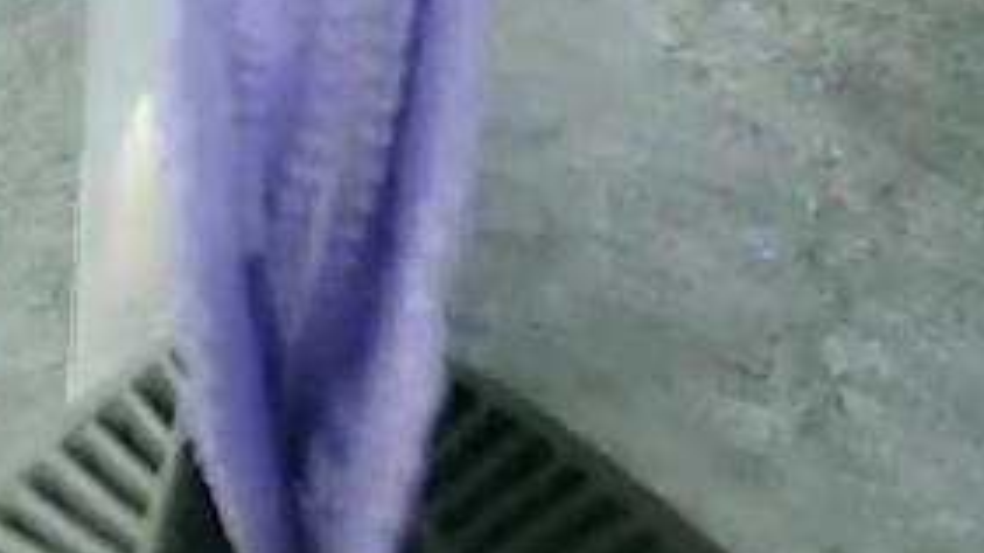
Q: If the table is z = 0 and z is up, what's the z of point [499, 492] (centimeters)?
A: 15.5 centimetres.
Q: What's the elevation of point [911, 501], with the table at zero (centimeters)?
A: 0.0 centimetres.
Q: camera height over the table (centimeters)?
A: 25.8 centimetres.
